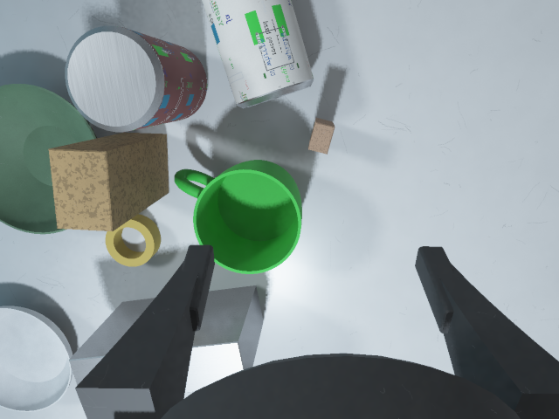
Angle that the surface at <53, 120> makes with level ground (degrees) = 33
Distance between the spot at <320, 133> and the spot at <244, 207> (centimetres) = 11.5
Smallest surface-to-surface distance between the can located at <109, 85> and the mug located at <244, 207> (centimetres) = 4.0
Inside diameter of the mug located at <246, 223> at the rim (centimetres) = 8.2
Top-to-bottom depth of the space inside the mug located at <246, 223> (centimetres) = 6.7
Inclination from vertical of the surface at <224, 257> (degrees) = 1
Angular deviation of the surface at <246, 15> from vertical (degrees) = 90
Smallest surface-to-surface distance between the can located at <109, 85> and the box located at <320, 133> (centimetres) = 10.0
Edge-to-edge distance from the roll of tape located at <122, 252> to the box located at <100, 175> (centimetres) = 2.3
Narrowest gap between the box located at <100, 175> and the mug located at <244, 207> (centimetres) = 2.0
